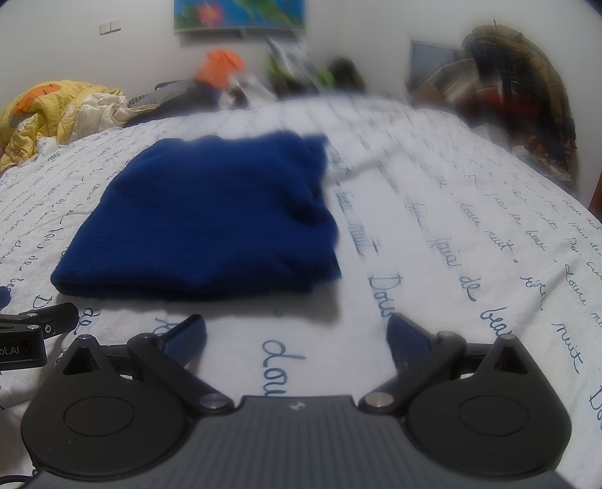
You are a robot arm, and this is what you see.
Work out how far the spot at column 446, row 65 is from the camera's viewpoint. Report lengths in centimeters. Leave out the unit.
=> 118.7
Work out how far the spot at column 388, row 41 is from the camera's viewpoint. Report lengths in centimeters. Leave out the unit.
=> 198.9
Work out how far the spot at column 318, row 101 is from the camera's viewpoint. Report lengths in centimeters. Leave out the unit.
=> 76.2
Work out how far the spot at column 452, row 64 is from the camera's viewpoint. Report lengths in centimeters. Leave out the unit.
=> 116.7
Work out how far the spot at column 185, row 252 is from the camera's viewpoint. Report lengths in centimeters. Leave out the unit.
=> 17.0
